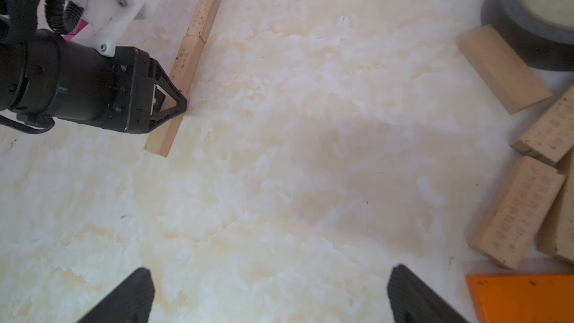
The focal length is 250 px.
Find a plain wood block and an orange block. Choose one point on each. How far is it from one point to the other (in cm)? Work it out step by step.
Plain wood block: at (515, 83), depth ≈ 20.3 cm
Orange block: at (520, 302), depth ≈ 16.2 cm
Gap across the image ≈ 14.8 cm
Depth gap = 20.3 - 16.2 = 4.1 cm
Distance = sqrt(gap across the image^2 + depth gap^2) = sqrt(14.8^2 + 4.1^2) = 15.4 cm
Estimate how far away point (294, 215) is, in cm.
23.2
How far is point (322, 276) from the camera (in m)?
0.21
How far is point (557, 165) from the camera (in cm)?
18.9
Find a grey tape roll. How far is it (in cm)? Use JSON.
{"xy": [554, 48], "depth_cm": 19.3}
